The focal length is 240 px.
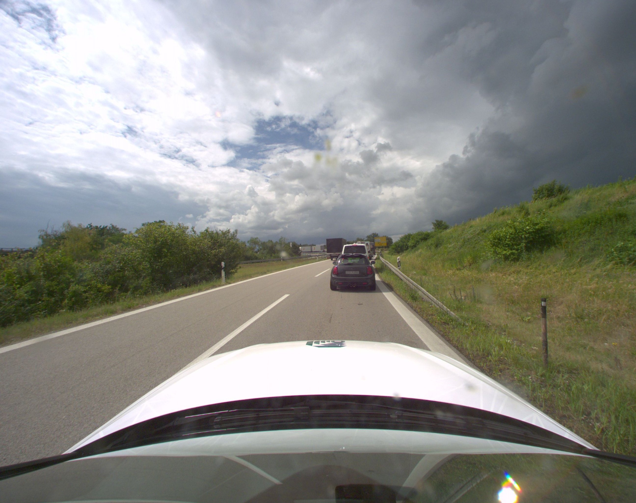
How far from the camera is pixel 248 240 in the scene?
251 ft

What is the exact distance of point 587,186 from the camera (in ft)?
62.8

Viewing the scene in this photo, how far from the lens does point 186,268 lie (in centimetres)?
1768

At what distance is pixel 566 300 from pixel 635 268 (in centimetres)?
508

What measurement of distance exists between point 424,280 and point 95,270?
1676 cm

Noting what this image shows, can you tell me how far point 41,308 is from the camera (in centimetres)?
889

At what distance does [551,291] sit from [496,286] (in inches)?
58.2

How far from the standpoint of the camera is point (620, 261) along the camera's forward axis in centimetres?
826

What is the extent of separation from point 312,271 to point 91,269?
12752mm

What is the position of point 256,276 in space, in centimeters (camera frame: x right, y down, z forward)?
(-423, 170, 1527)

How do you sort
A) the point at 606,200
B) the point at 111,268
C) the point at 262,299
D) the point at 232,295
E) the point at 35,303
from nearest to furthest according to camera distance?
the point at 262,299
the point at 232,295
the point at 35,303
the point at 111,268
the point at 606,200

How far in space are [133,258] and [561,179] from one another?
51.4 meters

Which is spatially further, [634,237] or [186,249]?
[186,249]

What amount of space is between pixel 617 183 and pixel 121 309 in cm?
2936

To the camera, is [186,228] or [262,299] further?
[186,228]

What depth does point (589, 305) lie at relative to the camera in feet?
16.1

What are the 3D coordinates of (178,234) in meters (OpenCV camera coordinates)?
(-9.47, -0.98, 15.64)

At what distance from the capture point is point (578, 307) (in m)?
4.85

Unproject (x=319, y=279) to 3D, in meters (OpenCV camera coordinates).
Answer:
(-0.14, 1.57, 12.69)

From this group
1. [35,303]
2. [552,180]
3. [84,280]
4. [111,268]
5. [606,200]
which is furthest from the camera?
[552,180]

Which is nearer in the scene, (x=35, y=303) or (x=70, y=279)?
(x=35, y=303)

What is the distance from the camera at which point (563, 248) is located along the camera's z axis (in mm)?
10971

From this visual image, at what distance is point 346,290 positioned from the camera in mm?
9024
